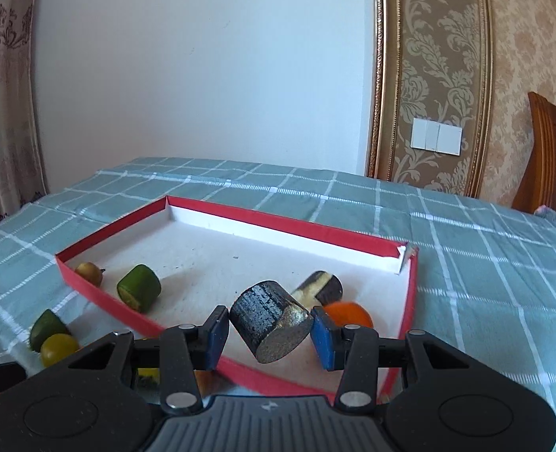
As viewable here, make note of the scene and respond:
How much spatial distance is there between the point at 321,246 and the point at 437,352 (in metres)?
0.247

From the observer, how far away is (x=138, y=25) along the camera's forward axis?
74.3 cm

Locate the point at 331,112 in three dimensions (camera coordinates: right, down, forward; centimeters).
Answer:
(16.2, -34.8, 84.8)

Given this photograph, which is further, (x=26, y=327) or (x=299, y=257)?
(x=299, y=257)

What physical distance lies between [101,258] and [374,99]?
75.0 centimetres

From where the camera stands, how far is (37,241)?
1.092 ft

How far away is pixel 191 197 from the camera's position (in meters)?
0.484

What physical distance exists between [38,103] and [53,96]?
0.097 meters

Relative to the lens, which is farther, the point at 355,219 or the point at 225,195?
the point at 225,195

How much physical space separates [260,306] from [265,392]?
0.076 metres

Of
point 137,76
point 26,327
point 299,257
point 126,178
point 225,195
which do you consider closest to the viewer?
point 26,327

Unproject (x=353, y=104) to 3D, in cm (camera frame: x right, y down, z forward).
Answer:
(23.2, -37.1, 83.4)

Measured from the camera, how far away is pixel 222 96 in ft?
2.777

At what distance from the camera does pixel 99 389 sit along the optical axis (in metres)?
0.050

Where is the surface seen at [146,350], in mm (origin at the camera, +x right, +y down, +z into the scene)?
(-42, 39, 82)

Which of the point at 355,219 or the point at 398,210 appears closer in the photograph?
the point at 355,219

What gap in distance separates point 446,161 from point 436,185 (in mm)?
83

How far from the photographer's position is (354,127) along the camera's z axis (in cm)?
86.3

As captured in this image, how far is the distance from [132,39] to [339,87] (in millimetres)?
703

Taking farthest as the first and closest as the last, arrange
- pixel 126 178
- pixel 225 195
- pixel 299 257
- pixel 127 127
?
1. pixel 127 127
2. pixel 126 178
3. pixel 225 195
4. pixel 299 257

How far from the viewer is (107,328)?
0.209 meters

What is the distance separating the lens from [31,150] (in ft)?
2.801

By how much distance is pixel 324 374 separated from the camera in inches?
7.26
